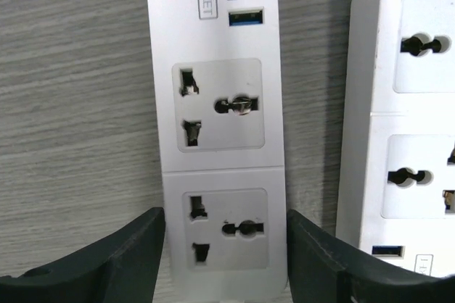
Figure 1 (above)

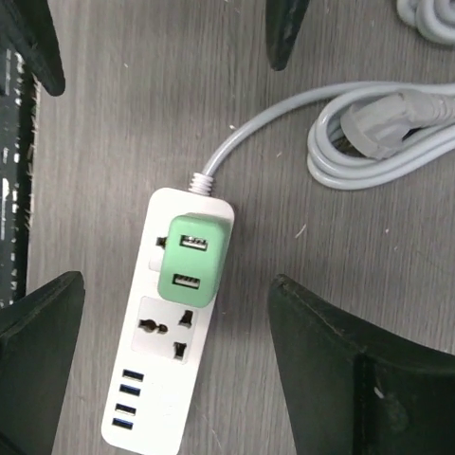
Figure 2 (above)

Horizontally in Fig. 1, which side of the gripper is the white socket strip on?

right

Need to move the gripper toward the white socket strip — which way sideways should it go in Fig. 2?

left

